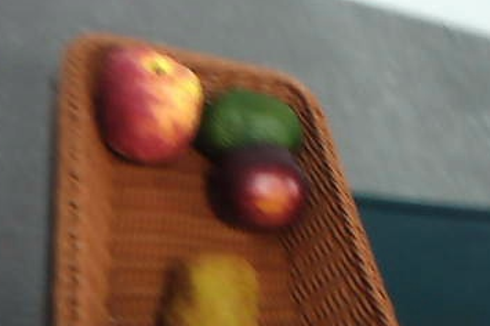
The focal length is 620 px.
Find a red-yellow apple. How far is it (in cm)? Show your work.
Location: (151, 97)
Edge pixels: (150, 49), (150, 162)
Size in the image = 162 - 49 = 113 px
True size ≈ 7.6 cm
Depth = focal length × true size / size in the image = 620 × 7.6 / 113 = 41.7 cm
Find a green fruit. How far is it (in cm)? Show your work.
Location: (242, 118)
Edge pixels: (202, 124), (297, 119)
Size in the image = √((297 - 202)² + (124 - 119)²) = 95 px
True size ≈ 7.0 cm
Depth = focal length × true size / size in the image = 620 × 7.0 / 95 = 45.7 cm
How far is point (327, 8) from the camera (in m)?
0.75
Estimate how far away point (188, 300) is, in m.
0.34
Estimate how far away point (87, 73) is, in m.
0.42
